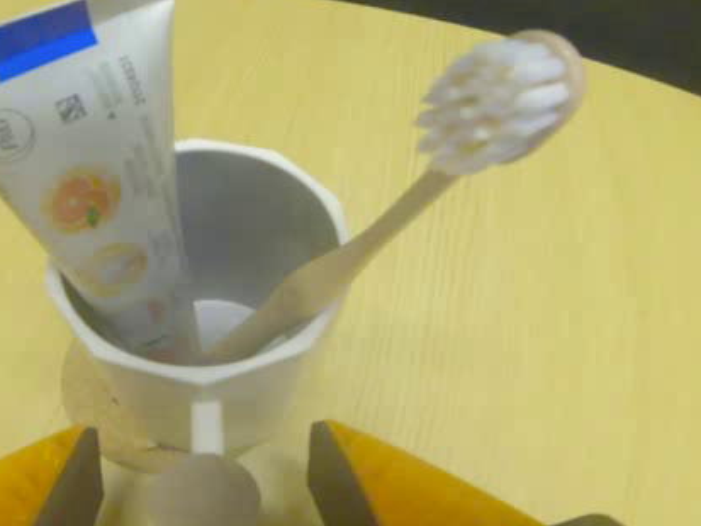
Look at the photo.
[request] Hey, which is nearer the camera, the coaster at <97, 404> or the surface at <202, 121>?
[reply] The coaster at <97, 404>.
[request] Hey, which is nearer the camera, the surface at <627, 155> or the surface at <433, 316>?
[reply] The surface at <433, 316>.
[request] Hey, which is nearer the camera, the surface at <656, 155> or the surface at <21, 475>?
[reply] The surface at <21, 475>.
